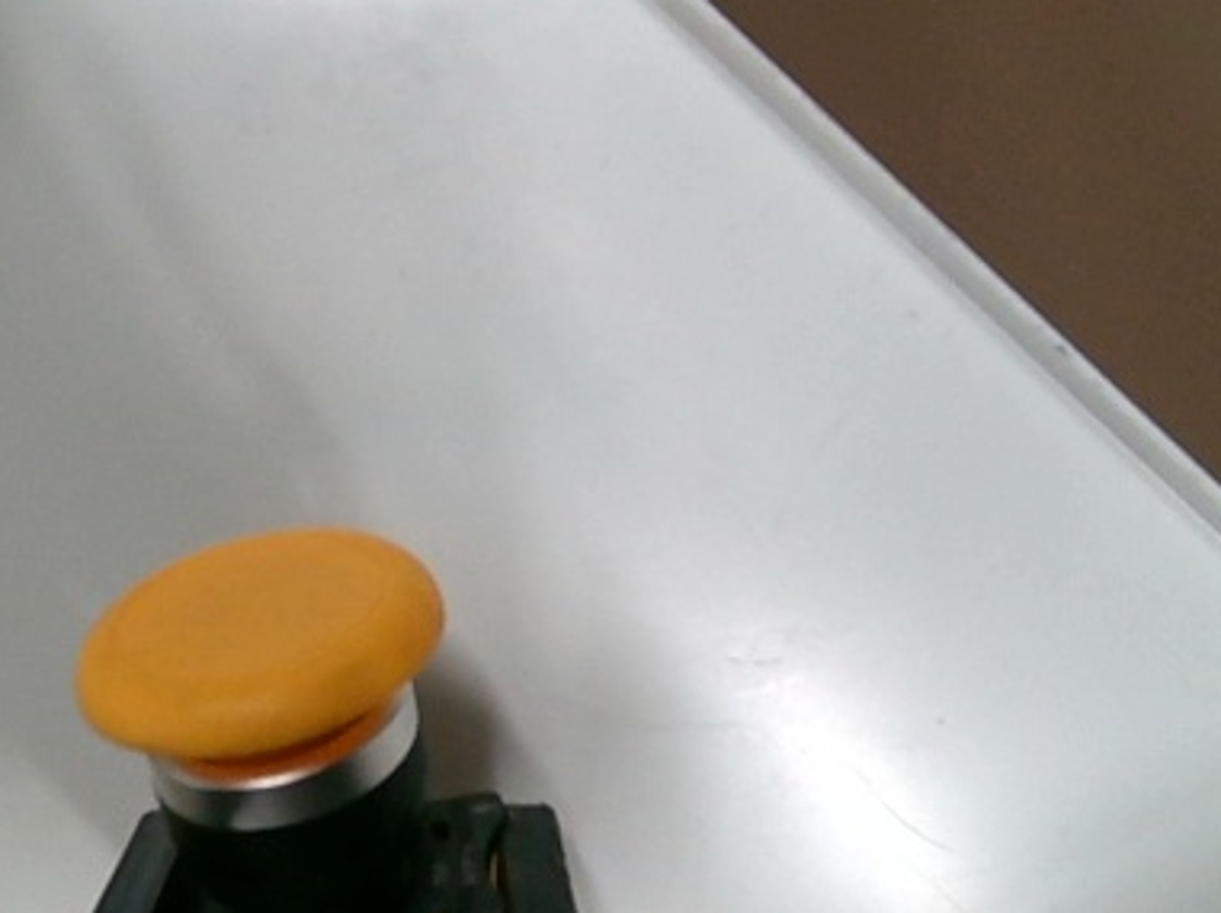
Operator: Would the yellow button near (261, 642) go between two walls 0.88 in apart?
(A) Yes
(B) No
Robot: B
Operator: Give me the depth of the yellow button near (261, 642).
(A) 5.1 in
(B) 3.0 in
Robot: A
